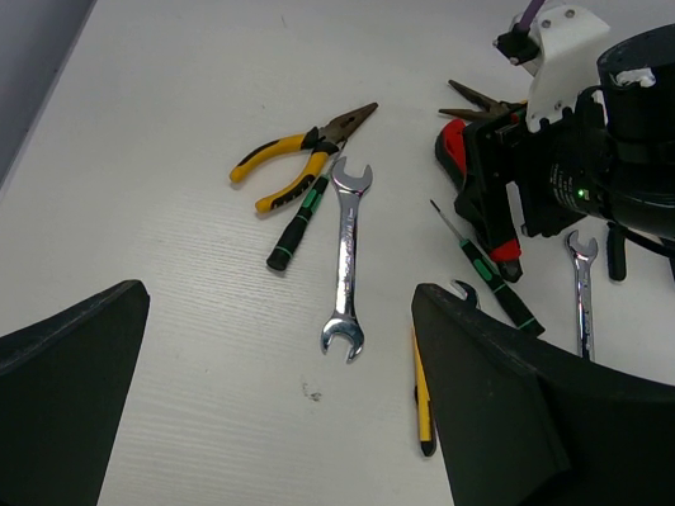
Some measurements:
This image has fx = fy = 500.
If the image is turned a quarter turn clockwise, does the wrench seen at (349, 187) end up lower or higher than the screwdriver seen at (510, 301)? Higher.
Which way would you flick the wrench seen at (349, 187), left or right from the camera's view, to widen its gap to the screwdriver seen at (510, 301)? Left.
